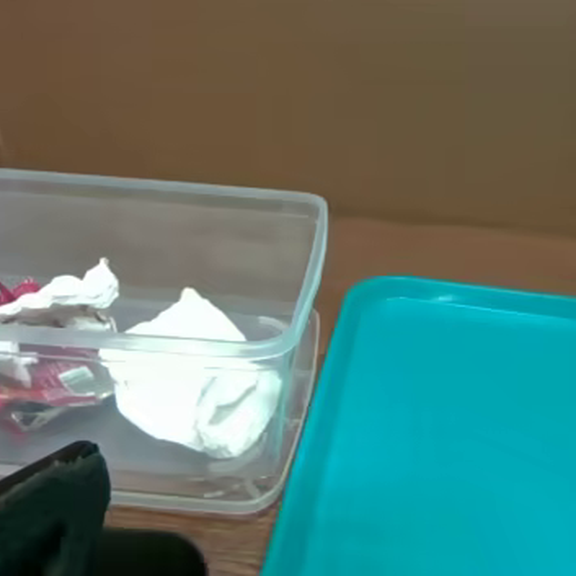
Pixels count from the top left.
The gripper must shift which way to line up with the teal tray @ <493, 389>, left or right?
Looks like right.

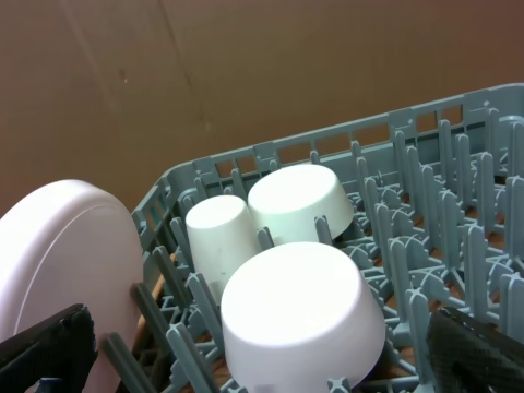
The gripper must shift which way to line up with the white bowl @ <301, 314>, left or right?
Looks like right.

